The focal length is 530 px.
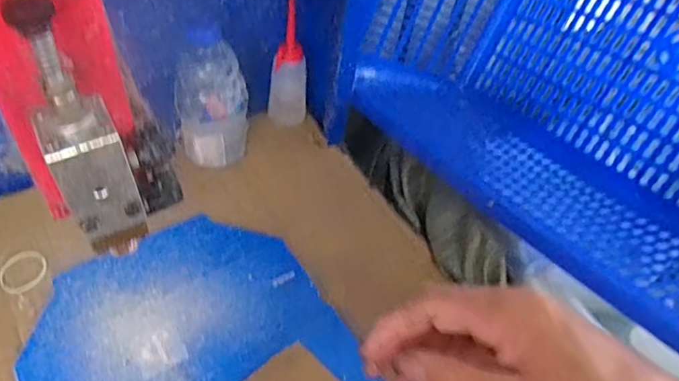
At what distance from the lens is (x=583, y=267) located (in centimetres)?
47.5

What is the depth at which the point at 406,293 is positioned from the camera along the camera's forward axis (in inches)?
23.08

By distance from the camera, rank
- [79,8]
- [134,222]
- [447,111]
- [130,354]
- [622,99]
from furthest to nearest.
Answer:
[447,111] > [622,99] > [130,354] > [134,222] > [79,8]

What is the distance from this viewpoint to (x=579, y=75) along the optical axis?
721 millimetres

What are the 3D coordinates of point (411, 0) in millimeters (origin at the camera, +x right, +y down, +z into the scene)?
(92, -250, 728)

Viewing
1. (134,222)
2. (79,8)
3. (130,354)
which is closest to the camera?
(79,8)

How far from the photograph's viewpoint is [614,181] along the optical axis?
672 mm

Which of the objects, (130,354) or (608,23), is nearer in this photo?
(130,354)

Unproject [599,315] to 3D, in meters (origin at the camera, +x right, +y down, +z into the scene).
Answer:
(0.224, 0.110, 0.476)

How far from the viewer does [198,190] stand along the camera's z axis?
25.04 inches

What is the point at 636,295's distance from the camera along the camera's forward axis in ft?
1.480

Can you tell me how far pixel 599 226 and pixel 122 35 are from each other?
1.794 feet

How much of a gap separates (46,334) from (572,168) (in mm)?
635

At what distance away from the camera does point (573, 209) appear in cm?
60.0

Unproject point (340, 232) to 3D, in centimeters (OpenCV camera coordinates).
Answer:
(-0.1, 5.2, 63.6)

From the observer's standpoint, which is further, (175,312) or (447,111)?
(447,111)

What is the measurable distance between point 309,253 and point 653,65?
0.455m

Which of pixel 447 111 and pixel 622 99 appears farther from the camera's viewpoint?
pixel 447 111

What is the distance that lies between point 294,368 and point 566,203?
35.0 cm

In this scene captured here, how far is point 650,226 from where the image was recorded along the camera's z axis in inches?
24.19

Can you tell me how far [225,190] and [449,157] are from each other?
0.272 m

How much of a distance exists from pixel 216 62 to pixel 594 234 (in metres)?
0.436

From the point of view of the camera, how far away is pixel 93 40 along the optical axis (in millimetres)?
237
